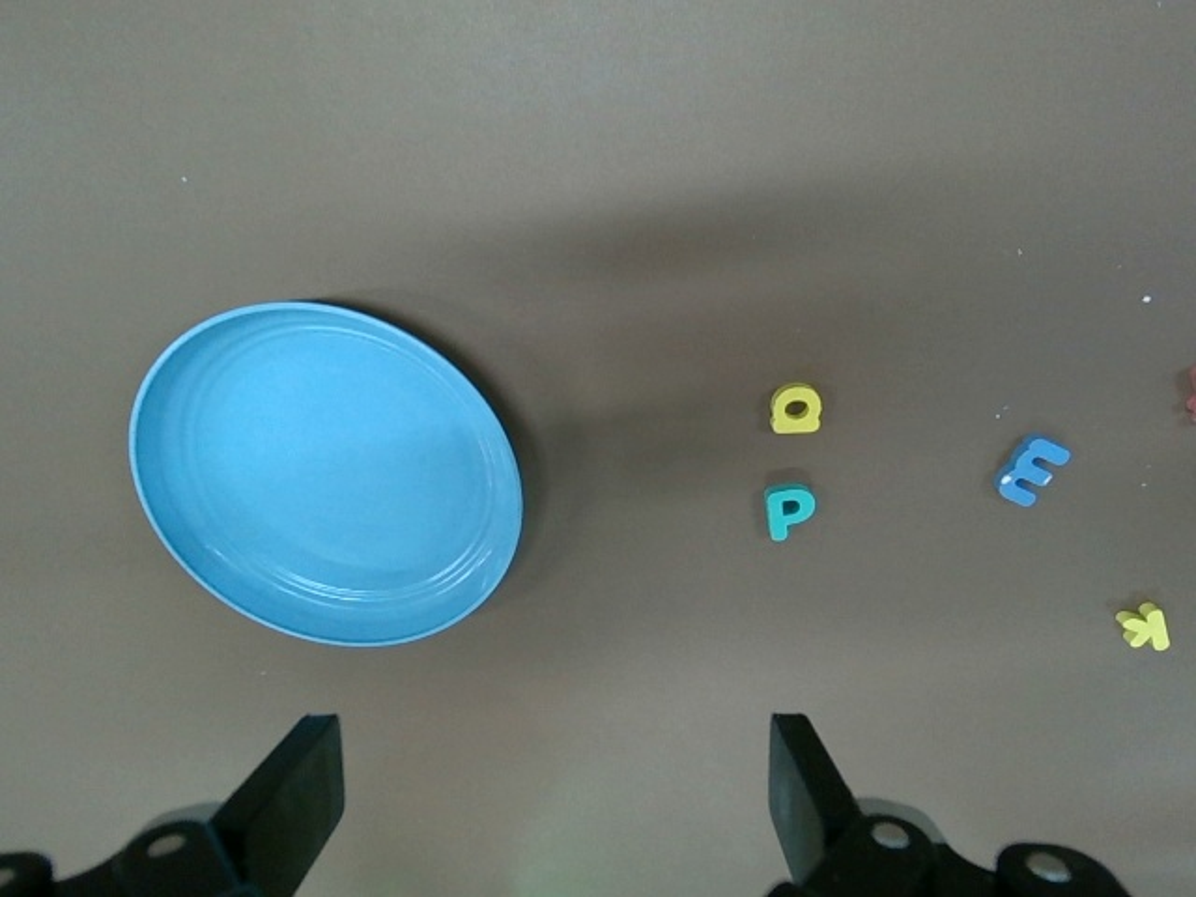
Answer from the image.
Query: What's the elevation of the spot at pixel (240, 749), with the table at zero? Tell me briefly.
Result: It's 0.0 cm up.
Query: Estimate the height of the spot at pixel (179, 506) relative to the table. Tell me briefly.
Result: It's 1.5 cm up.
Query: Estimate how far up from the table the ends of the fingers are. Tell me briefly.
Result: The tips are 22.3 cm up.
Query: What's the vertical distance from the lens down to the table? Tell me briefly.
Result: The camera is at 34.4 cm.
